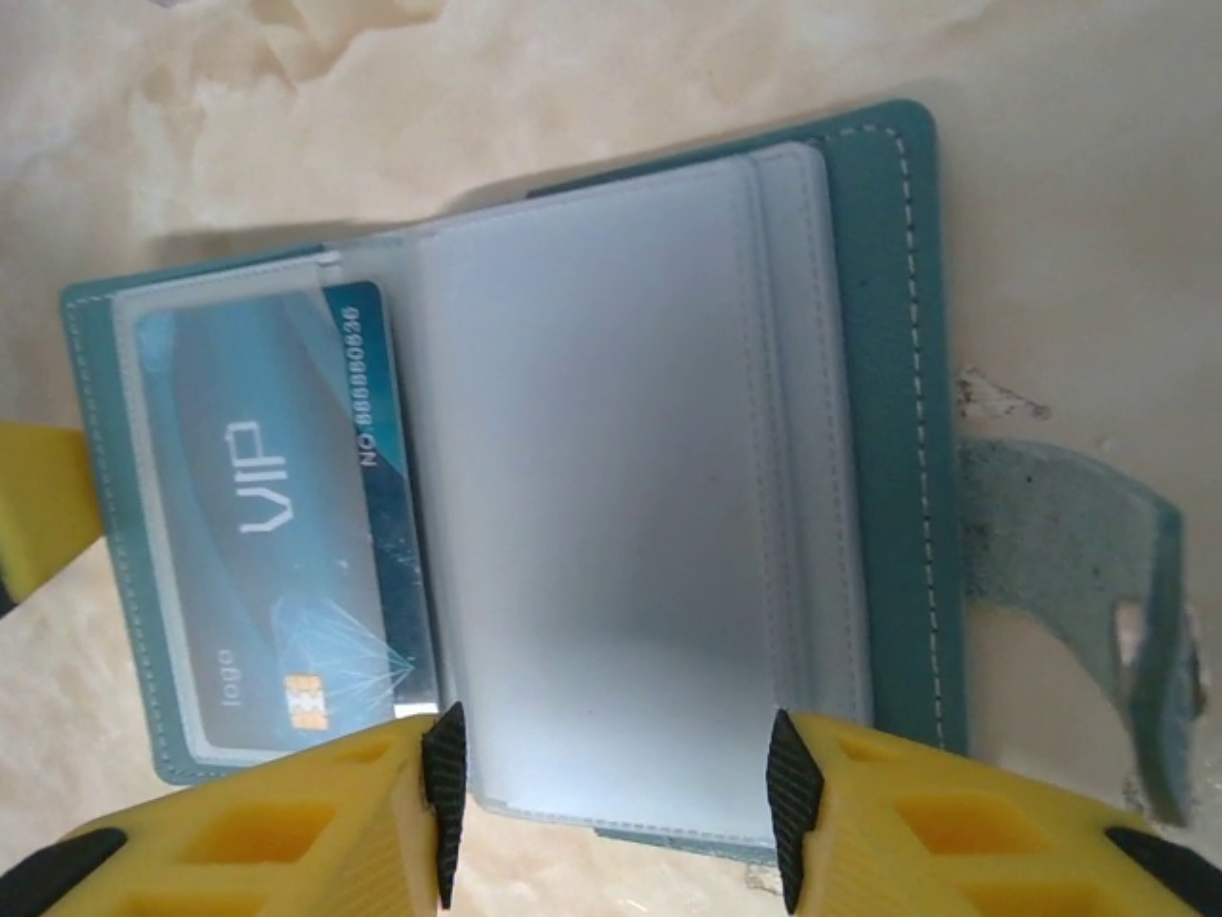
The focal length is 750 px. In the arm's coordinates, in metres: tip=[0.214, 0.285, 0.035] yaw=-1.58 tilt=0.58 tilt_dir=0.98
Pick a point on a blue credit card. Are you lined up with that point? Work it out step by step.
Blue credit card: pixel (277, 545)
Where the gripper would land: (679, 689)
Gap right in the image ≈ -0.075 m
Gap up in the image ≈ 0.014 m
Image right, in the arm's axes = (cos(yaw), sin(yaw)) = (cos(-1.58), sin(-1.58)) = (-0.009, -1.000)
Image up, in the arm's axes = (-sin(yaw), cos(yaw)) = (1.000, -0.009)
Move = gap right · image right + gap up · image up = -0.075 · (-0.009, -1.000) + 0.014 · (1.000, -0.009) = (0.015, 0.075) m
Goal = tip + move = (0.214, 0.285) + (0.015, 0.075) = (0.229, 0.360) m
Length of the move = √(0.015² + 0.075²) = 0.076 m
Lined up (within 0.02 m)? 0.076 ≥ 0.02, so no
